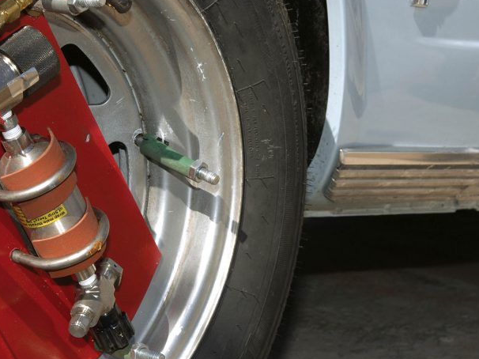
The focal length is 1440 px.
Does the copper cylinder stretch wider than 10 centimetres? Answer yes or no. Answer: No.
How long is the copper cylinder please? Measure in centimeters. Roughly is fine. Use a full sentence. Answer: The true length of the copper cylinder, not its pixel size, is 9 centimetres.
